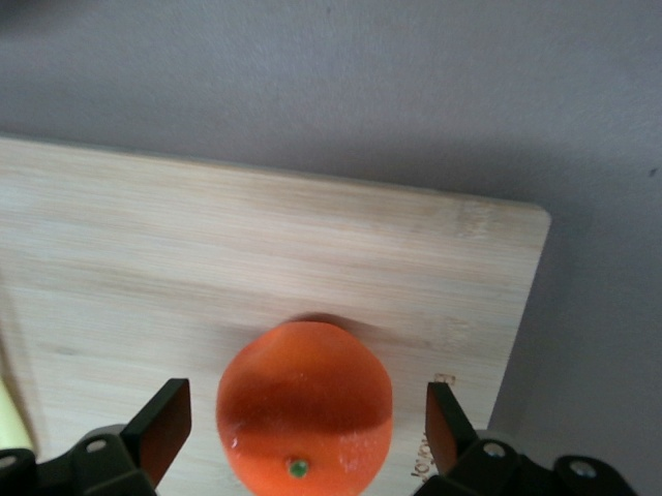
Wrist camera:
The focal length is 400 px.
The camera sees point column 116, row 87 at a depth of 17.7 cm.
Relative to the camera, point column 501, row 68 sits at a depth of 16.1 cm.
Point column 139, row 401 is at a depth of 21.9 cm.
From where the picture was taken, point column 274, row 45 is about 16.6 cm away.
